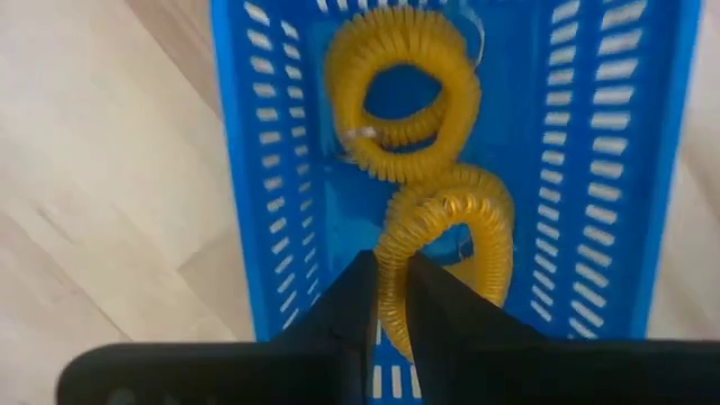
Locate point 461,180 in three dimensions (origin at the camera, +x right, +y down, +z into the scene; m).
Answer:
(0.039, -0.009, 0.135)

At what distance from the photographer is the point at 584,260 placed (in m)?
0.12

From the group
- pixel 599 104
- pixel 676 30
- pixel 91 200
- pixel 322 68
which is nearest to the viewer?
pixel 676 30

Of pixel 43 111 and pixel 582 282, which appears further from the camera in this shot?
pixel 43 111

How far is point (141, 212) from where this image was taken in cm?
16.3

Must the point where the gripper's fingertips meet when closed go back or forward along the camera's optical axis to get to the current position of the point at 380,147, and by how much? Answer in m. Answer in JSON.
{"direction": "forward", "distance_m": 0.027}

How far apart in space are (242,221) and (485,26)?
10.9 cm

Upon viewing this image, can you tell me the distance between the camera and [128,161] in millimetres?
158

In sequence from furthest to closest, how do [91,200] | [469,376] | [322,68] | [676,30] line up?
1. [91,200]
2. [322,68]
3. [676,30]
4. [469,376]

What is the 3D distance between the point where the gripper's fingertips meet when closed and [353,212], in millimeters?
50

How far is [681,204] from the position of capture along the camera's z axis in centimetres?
14.8

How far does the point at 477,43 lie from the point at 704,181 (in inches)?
4.28

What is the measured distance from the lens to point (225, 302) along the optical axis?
0.17m

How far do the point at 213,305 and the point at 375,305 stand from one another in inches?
4.81

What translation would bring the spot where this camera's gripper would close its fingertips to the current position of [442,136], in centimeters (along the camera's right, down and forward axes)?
(2.0, -4.3, 2.2)

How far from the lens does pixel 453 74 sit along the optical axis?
0.12 metres

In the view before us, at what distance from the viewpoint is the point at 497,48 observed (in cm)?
13.3

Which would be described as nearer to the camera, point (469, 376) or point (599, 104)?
point (469, 376)

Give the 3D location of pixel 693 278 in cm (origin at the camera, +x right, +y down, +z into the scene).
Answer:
(14.5, 3.2, 15.6)

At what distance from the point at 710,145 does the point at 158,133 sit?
22.3 cm

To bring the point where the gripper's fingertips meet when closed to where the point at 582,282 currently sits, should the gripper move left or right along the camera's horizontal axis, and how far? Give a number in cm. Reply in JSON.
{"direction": "right", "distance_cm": 6.6}

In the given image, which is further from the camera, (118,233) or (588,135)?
(118,233)

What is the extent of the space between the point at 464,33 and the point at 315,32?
0.180 feet

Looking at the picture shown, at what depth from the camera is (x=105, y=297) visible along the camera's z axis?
0.577ft

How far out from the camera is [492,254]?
4.94 inches

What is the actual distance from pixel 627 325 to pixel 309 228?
0.353 ft

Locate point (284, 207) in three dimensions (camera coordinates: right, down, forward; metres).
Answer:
(-0.024, 0.001, 0.121)
